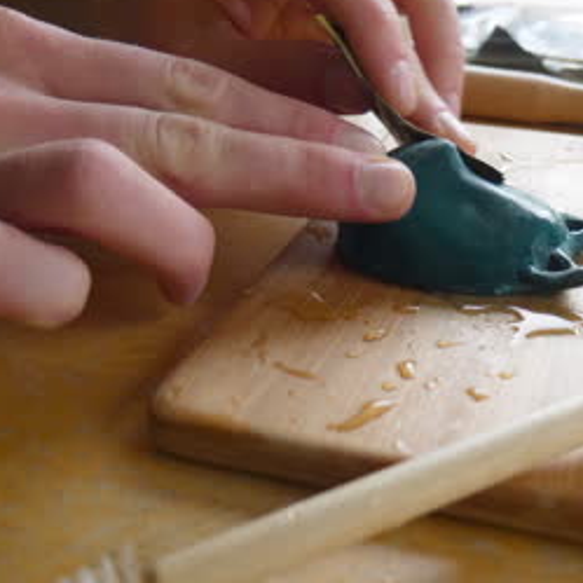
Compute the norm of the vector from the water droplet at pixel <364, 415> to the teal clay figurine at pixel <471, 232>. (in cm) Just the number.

8

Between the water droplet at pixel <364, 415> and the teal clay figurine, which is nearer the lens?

water droplet

